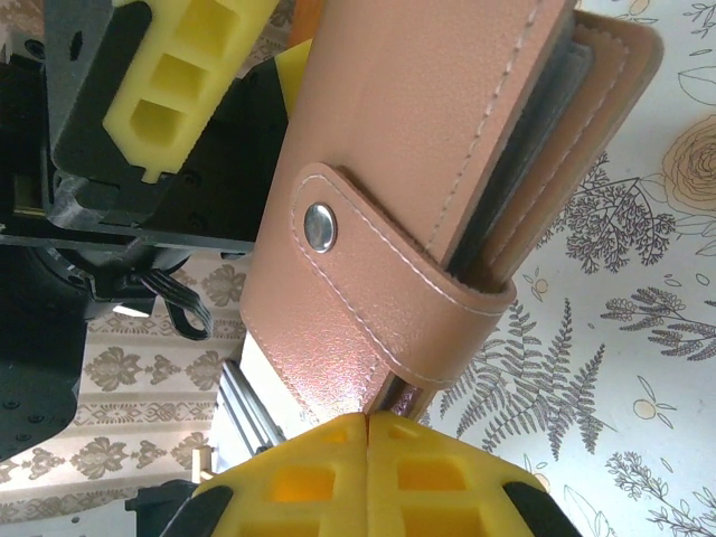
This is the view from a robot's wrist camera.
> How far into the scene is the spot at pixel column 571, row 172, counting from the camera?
65 mm
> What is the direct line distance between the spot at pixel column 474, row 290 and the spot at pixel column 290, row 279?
53 mm
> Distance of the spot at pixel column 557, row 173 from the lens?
65 mm
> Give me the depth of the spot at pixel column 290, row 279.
109 mm
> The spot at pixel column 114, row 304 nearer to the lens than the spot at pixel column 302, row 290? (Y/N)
N
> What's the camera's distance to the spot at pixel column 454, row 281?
69 mm
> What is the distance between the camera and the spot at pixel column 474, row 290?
70 mm
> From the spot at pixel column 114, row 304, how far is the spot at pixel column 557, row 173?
181 mm
